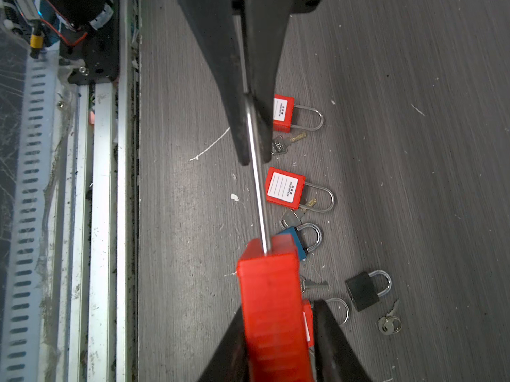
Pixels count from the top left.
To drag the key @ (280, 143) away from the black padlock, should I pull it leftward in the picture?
yes

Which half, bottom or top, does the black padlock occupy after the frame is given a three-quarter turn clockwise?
top

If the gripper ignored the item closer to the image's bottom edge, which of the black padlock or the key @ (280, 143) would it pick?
the key

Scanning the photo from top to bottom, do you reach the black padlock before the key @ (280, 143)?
no

